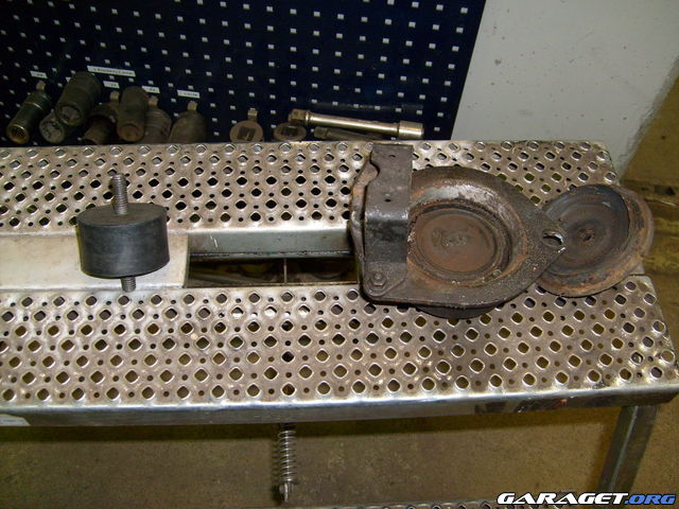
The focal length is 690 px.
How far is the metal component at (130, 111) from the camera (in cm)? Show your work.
Opposite edges: (136, 86), (127, 142)
True span: about 10.4 cm
Span in the image = sqrt((136 - 127)^2 + (142 - 86)^2) = 57 px
Depth = focal length * true span / span in the image = 690 * 10.4 / 57 = 125.9 cm
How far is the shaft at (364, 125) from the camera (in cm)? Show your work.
Opposite edges: (287, 117), (424, 132)
True span: about 25.0 cm
Span in the image = sqrt((424 - 287)^2 + (132 - 117)^2) = 138 px
Depth = focal length * true span / span in the image = 690 * 25.0 / 138 = 125.0 cm
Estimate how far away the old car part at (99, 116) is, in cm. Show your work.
Opposite edges: (116, 91), (95, 145)
True span: about 10.8 cm
Span in the image = sqrt((116 - 95)^2 + (145 - 91)^2) = 58 px
Depth = focal length * true span / span in the image = 690 * 10.8 / 58 = 128.5 cm
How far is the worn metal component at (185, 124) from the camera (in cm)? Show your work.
Opposite edges: (190, 101), (190, 143)
True span: about 7.9 cm
Span in the image = 143 - 101 = 42 px
Depth = focal length * true span / span in the image = 690 * 7.9 / 42 = 129.8 cm
